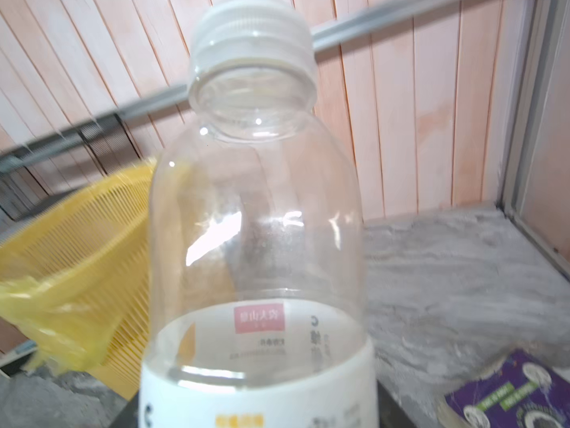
Operator: Please tell me the depth of the purple book located at (560, 413) as seen from the camera. Answer in centimetres.
Robot: Roughly 29.4 centimetres from the viewpoint.
Operator: Distance of the spot at pixel (488, 129) from the lens, in centimetres?
Robot: Estimated at 55.2 centimetres.
Operator: How far off is the spot at pixel (94, 98) from whoever took this picture, in centimetres?
Robot: Roughly 56.9 centimetres from the viewpoint.
Operator: depth of the spot at pixel (1, 388)
Answer in centimetres.
Robot: The camera is 52.7 centimetres from the spot at pixel (1, 388).
Operator: What's the z-distance of the spot at pixel (51, 268) from the camera, in centimetres?
Robot: Roughly 36.8 centimetres from the viewpoint.
Operator: Does the spot at pixel (409, 224) fall at a range of less than 40 centimetres from the camera?
Robot: No
Operator: the spot at pixel (497, 161) further than 100 centimetres from cam
Robot: No
Operator: Please verify whether the lens is less than 20 centimetres from the spot at pixel (122, 7).
Robot: No
